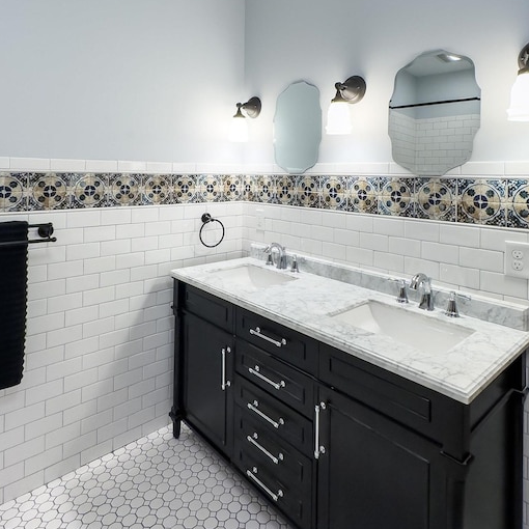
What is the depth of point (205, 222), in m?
2.451
